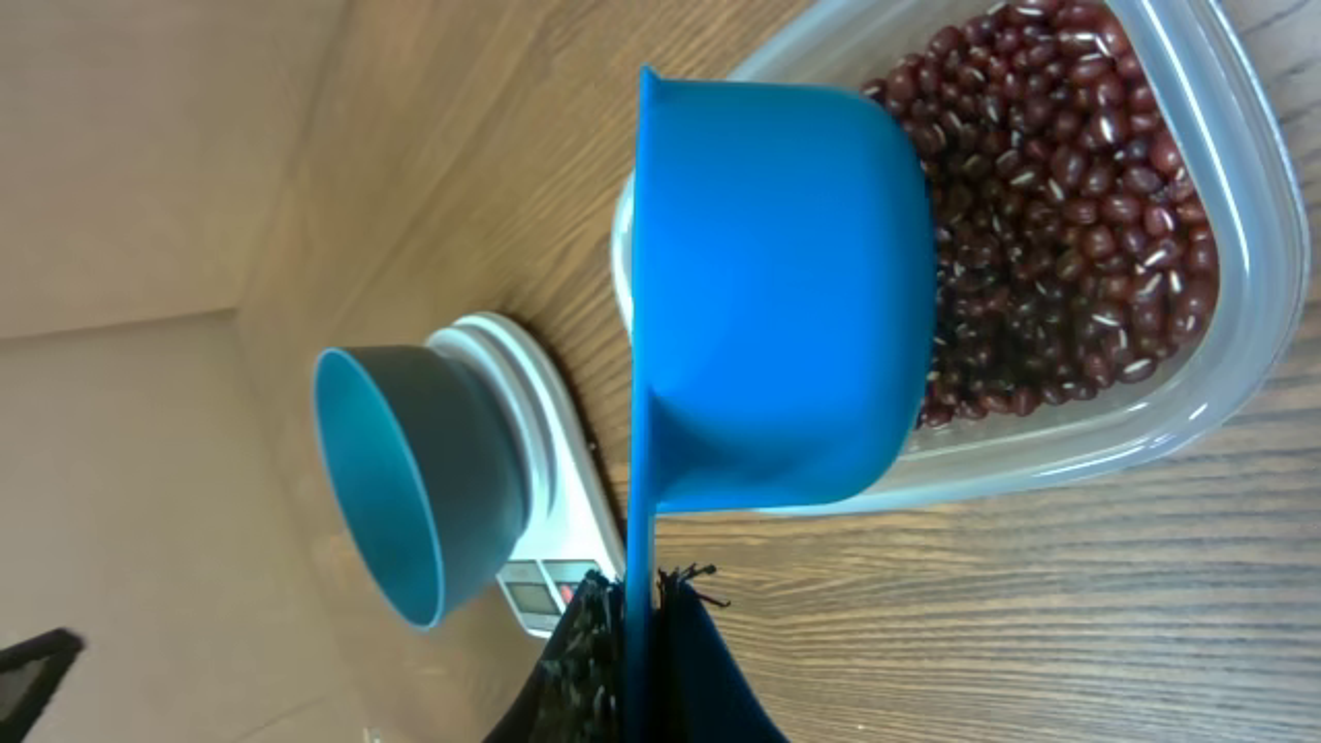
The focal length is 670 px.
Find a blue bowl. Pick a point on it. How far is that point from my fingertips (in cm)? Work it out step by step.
Where the fingertips would meet: at (653, 614), depth: about 9.5 cm
Blue bowl: at (420, 455), depth: about 31.6 cm
Ahead = object depth - fingertip depth = 31.6 - 9.5 = 22.1 cm
Right of the fingertips: about -11.1 cm
Down from the fingertips: about 0.6 cm
Distance = sqrt(ahead^2 + right^2 + down^2) = sqrt(22.1^2 + (-11.1)^2 + 0.6^2) = 24.7 cm
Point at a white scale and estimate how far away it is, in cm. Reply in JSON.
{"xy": [570, 543], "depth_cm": 39.1}
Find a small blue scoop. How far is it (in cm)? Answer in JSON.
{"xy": [781, 209], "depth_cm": 10.0}
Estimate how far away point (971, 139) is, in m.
0.157
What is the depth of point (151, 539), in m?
0.920
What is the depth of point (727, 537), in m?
0.322
